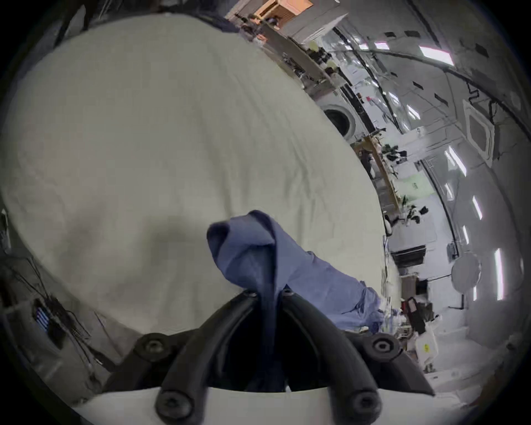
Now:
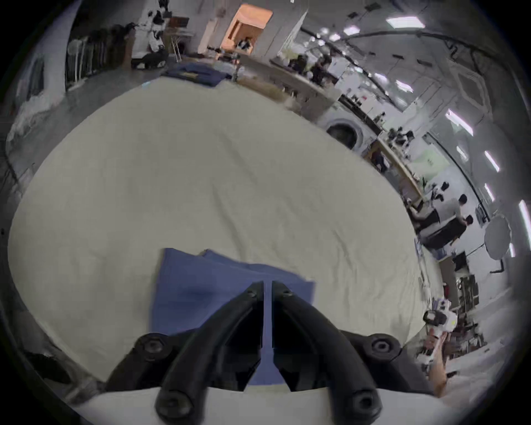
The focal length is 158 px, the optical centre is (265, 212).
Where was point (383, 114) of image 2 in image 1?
[383, 130]
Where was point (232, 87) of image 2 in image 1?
[246, 41]
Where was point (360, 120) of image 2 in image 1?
[356, 113]
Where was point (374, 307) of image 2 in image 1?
[331, 253]
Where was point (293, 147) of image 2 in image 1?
[279, 89]
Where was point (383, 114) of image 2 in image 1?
[384, 129]
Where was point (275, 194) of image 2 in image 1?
[246, 97]
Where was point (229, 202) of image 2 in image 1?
[202, 80]
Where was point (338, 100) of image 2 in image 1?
[340, 87]
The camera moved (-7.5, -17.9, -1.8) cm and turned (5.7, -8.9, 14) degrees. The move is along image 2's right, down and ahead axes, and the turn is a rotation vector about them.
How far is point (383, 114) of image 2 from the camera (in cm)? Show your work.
Match in image 1: (384, 129)
Lens distortion: too large to triangulate
Estimated depth ≈ 435.1 cm
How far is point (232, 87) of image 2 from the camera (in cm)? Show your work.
Match in image 1: (246, 41)
Lens distortion: too large to triangulate
Estimated depth ≈ 60.5 cm
